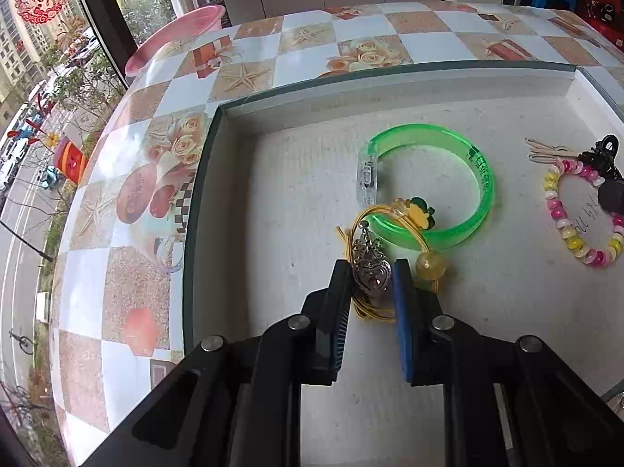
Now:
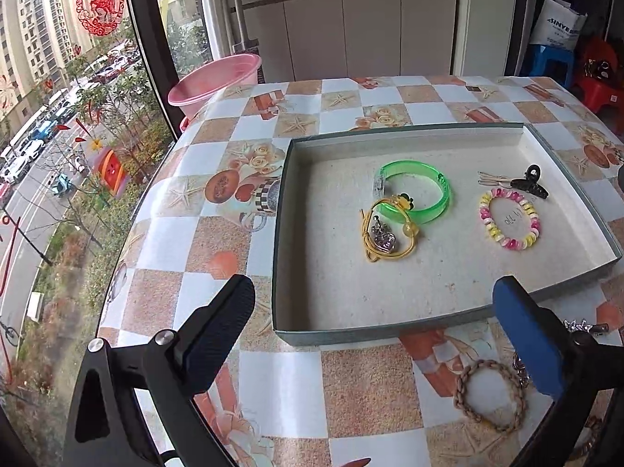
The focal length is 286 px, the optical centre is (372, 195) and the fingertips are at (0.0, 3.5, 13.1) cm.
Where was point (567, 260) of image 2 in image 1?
out of view
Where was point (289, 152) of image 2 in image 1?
[214, 126]
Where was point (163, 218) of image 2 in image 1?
[75, 252]
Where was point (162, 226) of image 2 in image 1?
[75, 265]
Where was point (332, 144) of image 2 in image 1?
[286, 103]
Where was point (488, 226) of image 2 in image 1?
[565, 233]
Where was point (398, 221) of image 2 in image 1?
[406, 246]
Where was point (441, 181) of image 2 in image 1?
[476, 162]
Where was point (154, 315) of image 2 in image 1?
[87, 399]
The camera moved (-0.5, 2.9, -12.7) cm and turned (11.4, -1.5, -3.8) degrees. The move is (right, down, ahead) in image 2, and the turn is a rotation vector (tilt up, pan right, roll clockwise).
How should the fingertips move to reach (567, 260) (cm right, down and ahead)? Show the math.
Match in image 1: out of view, so can't triangulate
Depth by eye ≈ 22.0 cm
Right of the camera ≈ 18.5 cm
Down from the camera ≈ 6.3 cm
Offset = (right, down, depth) - fingertips = (18.5, 6.3, 22.0) - (0.0, 3.5, 13.1) = (18.5, 2.8, 8.9) cm
Would closing now pinch that exact spot? no
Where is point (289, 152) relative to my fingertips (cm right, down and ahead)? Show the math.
Match in image 1: (214, 126)
Lens distortion: too large to triangulate
Depth by eye ≈ 29.1 cm
Right of the camera ≈ -8.9 cm
Down from the camera ≈ -4.5 cm
Offset = (right, down, depth) - fingertips = (-8.9, -4.5, 29.1) - (0.0, 3.5, 13.1) = (-8.9, -8.0, 16.0) cm
Would closing now pinch that exact spot? no
